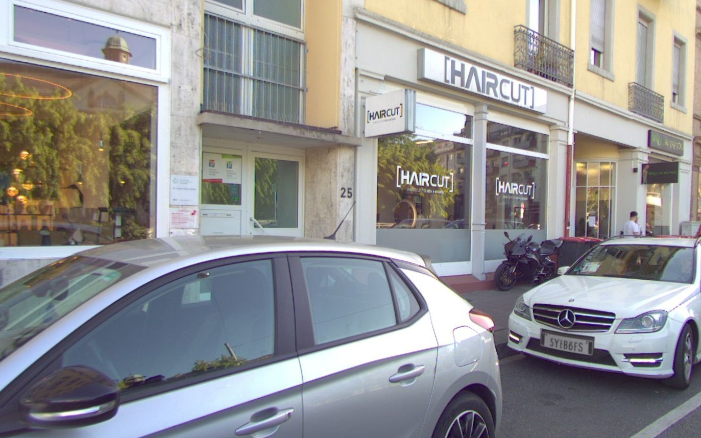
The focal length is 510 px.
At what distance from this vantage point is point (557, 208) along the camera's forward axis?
11946mm

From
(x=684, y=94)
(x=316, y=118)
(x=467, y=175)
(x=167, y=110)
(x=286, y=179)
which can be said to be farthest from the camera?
(x=684, y=94)

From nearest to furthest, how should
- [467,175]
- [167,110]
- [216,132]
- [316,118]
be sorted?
[167,110] → [216,132] → [316,118] → [467,175]

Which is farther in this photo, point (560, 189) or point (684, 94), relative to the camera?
point (684, 94)

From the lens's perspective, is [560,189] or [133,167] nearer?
[133,167]

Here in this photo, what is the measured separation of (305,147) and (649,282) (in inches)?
208

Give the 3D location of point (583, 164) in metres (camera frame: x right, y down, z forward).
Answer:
(8.18, -1.86, 17.62)

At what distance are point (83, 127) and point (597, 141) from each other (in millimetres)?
13620

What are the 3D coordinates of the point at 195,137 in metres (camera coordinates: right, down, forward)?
(-2.17, -1.10, 7.20)

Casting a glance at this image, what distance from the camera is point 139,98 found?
7.24 m

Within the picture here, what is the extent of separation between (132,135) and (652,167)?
14308 mm

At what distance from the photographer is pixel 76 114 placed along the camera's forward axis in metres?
10.3

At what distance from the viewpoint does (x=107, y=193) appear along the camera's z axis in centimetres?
846

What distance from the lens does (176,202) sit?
6166mm

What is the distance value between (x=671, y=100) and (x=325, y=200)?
14.1 m

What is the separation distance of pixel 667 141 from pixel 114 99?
15.8 meters

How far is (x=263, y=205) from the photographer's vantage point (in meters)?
9.53

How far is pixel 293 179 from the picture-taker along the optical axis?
28.7 feet

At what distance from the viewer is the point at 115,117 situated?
8135mm

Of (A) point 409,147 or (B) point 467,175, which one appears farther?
(A) point 409,147

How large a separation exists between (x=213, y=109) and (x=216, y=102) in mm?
1123

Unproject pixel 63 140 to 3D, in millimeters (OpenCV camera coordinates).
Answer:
(-6300, -1653, 11323)

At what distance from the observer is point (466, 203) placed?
406 inches
